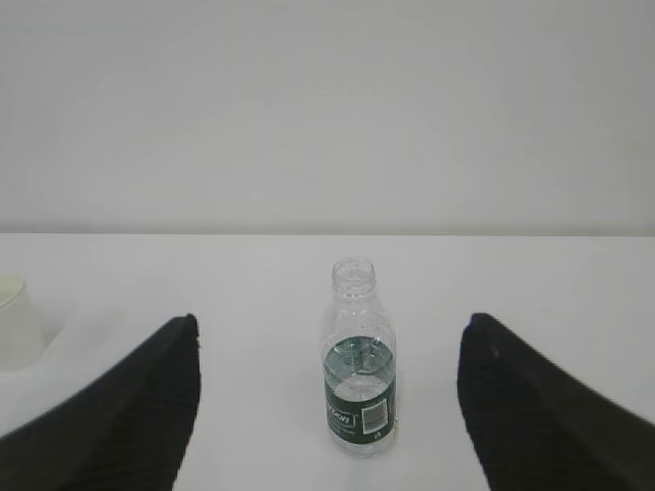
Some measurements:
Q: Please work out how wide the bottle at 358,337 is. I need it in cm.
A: About 5.2 cm.
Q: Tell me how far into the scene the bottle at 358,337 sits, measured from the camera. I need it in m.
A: About 0.346 m.
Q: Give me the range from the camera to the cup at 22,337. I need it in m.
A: About 0.493 m.
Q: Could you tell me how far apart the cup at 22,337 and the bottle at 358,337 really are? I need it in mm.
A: About 353 mm.
